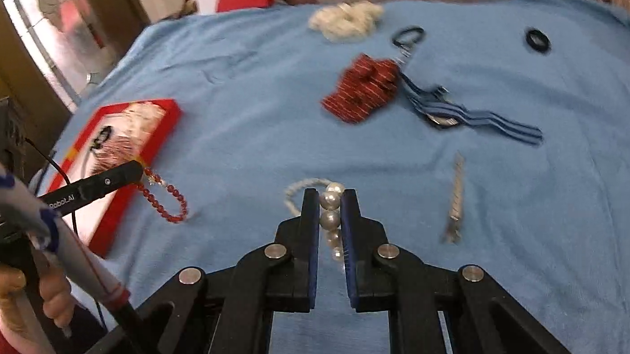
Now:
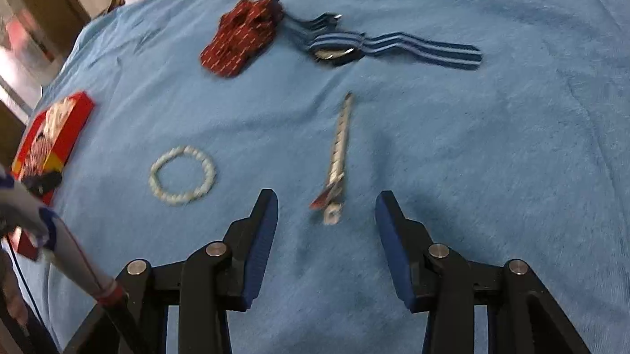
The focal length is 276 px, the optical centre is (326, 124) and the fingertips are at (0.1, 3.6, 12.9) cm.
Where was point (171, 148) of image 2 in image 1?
[304, 178]
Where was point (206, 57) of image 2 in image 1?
[332, 103]
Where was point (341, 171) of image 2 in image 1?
[461, 211]
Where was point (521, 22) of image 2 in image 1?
[569, 110]
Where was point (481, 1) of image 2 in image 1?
[542, 89]
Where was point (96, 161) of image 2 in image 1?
[200, 174]
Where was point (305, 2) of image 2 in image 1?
[411, 66]
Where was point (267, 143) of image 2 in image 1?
[400, 185]
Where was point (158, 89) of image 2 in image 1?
[273, 120]
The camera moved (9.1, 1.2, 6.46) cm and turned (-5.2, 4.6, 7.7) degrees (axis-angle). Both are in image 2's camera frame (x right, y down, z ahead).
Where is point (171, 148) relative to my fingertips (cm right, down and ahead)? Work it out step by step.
In image 1: (304, 178)
Lens distortion: too large to triangulate
Depth ≈ 20.0 cm
Right of the camera ≈ -12.7 cm
Down from the camera ≈ 2.0 cm
Offset = (right, down, depth) − fingertips = (-12.7, 2.0, 20.0) − (0.1, 3.6, 12.9) = (-12.8, -1.6, 7.1) cm
Between the fingers? no
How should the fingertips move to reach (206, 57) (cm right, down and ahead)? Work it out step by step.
In image 1: (332, 103)
Lens distortion: too large to triangulate
Depth ≈ 24.1 cm
Right of the camera ≈ -11.4 cm
Down from the camera ≈ -6.5 cm
Offset = (right, down, depth) − fingertips = (-11.4, -6.5, 24.1) − (0.1, 3.6, 12.9) = (-11.5, -10.1, 11.2) cm
Between the fingers? no
